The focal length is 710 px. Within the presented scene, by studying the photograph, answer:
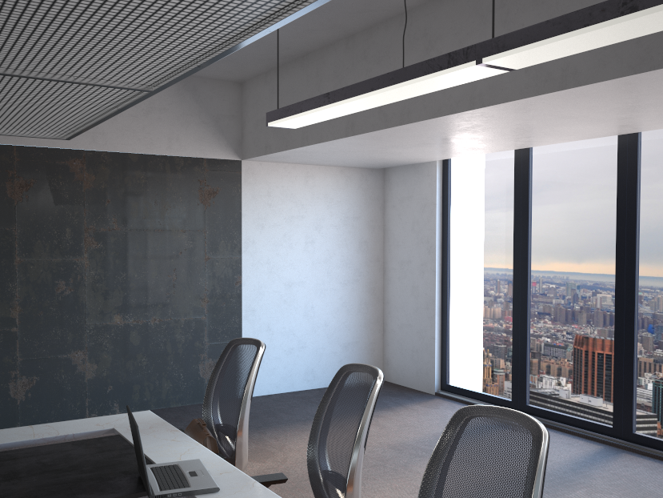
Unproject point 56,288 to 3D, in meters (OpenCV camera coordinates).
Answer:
(-2.55, 0.37, 6.59)

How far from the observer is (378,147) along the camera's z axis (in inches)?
255

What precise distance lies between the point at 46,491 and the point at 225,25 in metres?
1.87

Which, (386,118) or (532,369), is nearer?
(386,118)

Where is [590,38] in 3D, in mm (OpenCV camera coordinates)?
(954, -773, 2619)

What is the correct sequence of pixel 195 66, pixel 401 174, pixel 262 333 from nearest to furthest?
pixel 195 66 < pixel 262 333 < pixel 401 174

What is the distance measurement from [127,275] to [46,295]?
759 millimetres

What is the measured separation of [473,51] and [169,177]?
4.68m

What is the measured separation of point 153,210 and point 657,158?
4.60 m

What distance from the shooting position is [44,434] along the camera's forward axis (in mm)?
3478

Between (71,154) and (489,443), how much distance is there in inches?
217

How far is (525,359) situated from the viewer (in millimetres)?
6731

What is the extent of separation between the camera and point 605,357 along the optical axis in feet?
19.6

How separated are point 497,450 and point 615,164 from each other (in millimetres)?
4387

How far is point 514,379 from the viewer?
6853mm

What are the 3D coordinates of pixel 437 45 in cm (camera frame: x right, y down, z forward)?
(72, -138, 485)

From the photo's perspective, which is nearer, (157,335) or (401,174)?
(157,335)

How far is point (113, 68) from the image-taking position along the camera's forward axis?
100 inches

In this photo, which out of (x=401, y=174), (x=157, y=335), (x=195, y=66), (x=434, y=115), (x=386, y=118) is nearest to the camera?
(x=195, y=66)

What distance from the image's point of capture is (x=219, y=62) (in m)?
6.65

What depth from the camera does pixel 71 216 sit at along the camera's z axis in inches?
262

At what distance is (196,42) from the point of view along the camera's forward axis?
2.20 metres
